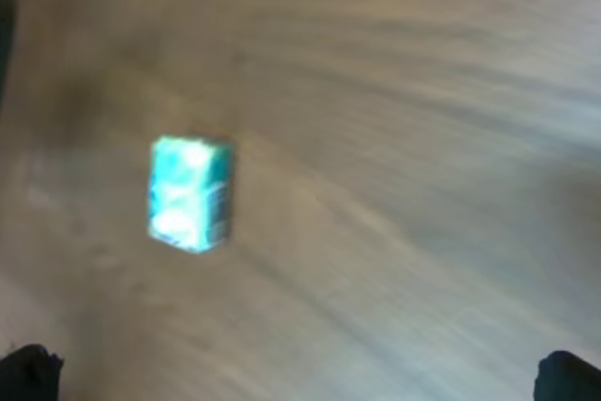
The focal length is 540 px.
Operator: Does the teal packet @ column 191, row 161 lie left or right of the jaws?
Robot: left
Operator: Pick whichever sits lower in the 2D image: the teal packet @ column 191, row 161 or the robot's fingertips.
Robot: the robot's fingertips
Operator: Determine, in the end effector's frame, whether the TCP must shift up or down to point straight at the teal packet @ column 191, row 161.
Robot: down
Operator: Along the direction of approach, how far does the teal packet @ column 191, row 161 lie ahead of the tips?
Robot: roughly 27.1 cm
